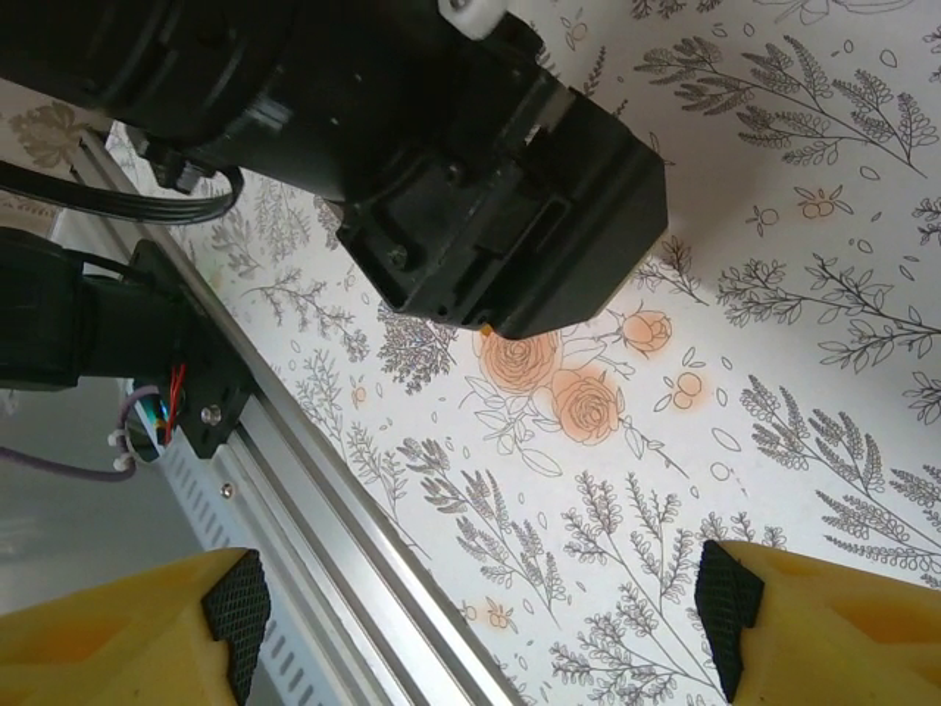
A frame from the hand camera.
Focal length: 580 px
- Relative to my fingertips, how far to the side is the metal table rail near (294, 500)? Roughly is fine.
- Roughly 10cm left for the metal table rail near (294, 500).
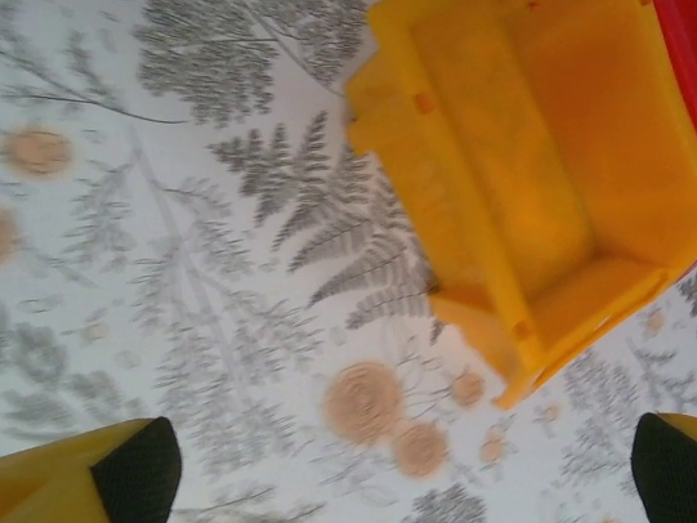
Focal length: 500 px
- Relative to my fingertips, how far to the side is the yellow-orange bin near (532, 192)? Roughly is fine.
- Roughly 7cm right for the yellow-orange bin near (532, 192).
